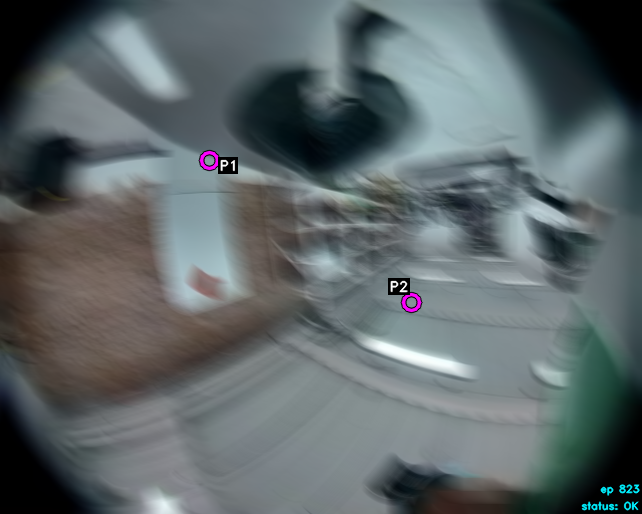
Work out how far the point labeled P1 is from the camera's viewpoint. ~2.9 feet
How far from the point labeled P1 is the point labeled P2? ~12.2 feet
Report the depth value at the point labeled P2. ~9.1 feet
